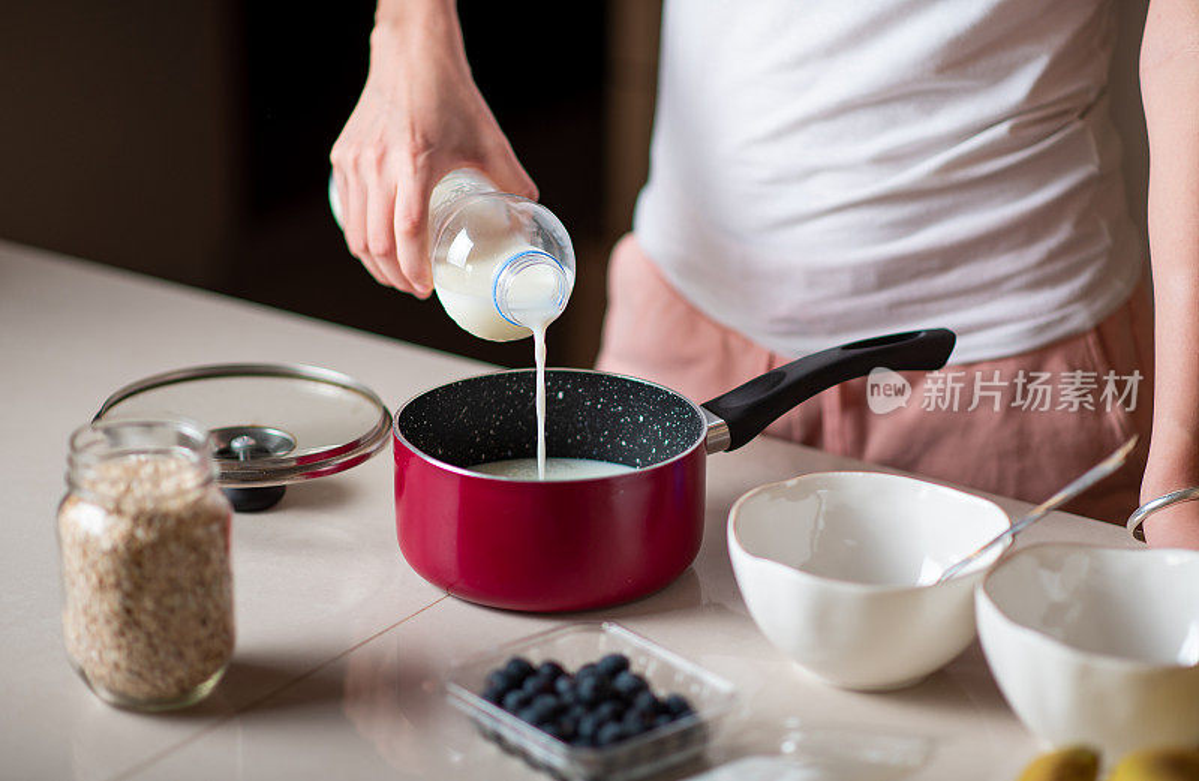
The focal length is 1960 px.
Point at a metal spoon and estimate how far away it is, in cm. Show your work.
Pixel: (1049, 504)
Endpoints: (937, 582), (1136, 439)
Span in pixels = √((1136 − 937)² + (582 − 439)²) = 245 px
Real span ≈ 12.2 cm
Distance = focal length × real span ÷ span in pixels = 1960 × 12.2 ÷ 245 = 97.6 cm
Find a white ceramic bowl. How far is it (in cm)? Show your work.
Pixel: (861, 571)
Endpoints: (729, 550), (971, 586)
Span in pixels = √((971 − 729)² + (586 − 550)²) = 245 px
Real span ≈ 13.2 cm
Distance = focal length × real span ÷ span in pixels = 1960 × 13.2 ÷ 245 = 105.6 cm
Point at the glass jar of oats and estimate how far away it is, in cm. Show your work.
Pixel: (146, 564)
Endpoints: (131, 420), (155, 708)
Span in pixels = √((155 − 131)² + (708 − 420)²) = 289 px
Real span ≈ 14.1 cm
Distance = focal length × real span ÷ span in pixels = 1960 × 14.1 ÷ 289 = 95.6 cm
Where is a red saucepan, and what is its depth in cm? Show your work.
Pixel: (591, 513)
Endpoints: (402, 535), (950, 351)
Span in pixels = √((950 − 402)² + (535 − 351)²) = 578 px
Real span ≈ 31.9 cm
Distance = focal length × real span ÷ span in pixels = 1960 × 31.9 ÷ 578 = 108.2 cm
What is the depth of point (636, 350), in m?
1.530
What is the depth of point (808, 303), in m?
1.423
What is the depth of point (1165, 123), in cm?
121.5
